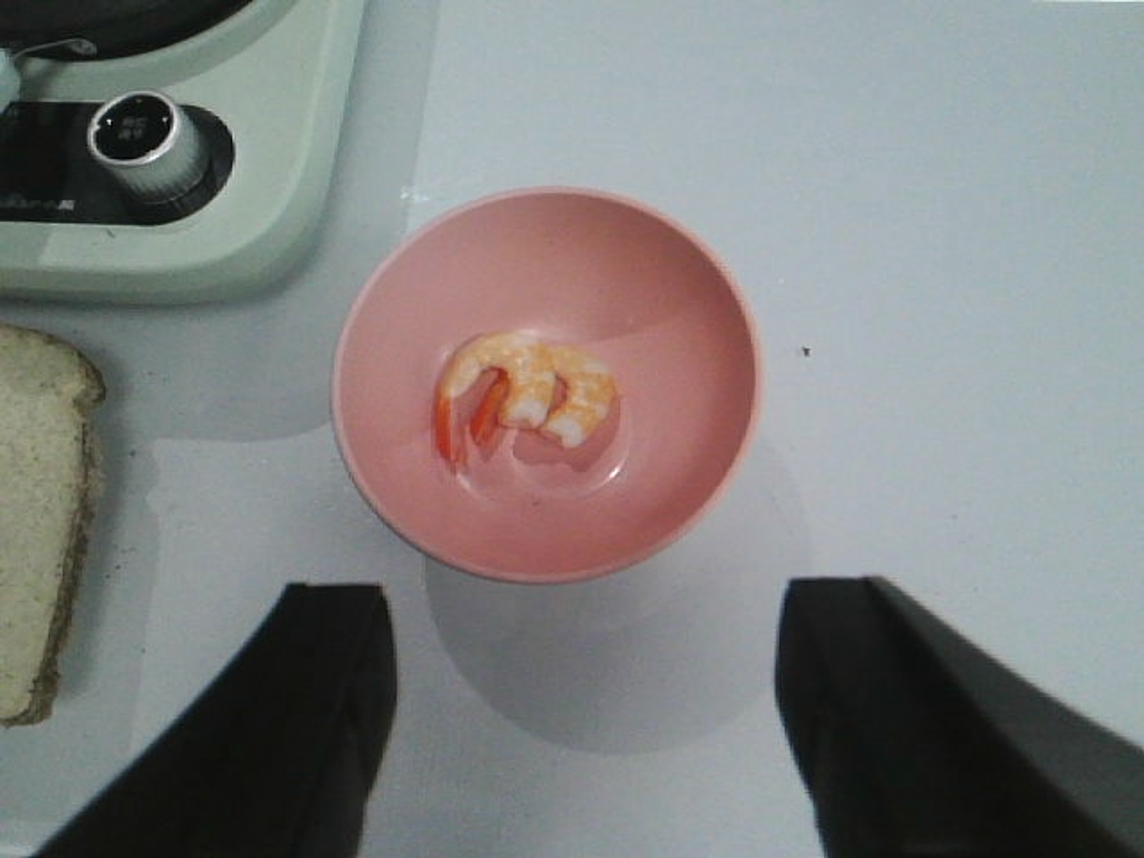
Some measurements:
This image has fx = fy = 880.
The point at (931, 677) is 21.4 centimeters above the table.
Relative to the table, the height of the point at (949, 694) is 21.7 centimeters.
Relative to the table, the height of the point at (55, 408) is 3.2 centimeters.
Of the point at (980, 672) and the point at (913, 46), the point at (980, 672) is higher.
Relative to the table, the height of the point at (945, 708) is 21.7 centimeters.
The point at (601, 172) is 0.0 centimeters above the table.
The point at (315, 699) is 21.7 centimeters above the table.
